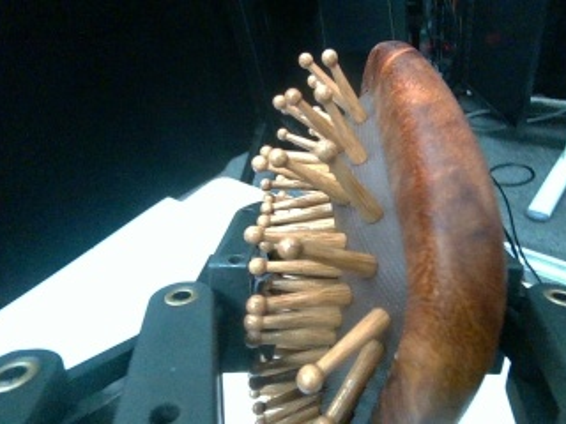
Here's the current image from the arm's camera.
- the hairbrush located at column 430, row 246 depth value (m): 0.06
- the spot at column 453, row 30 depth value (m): 1.60
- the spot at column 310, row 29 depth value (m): 1.25
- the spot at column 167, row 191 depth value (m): 1.26
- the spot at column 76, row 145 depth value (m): 1.04
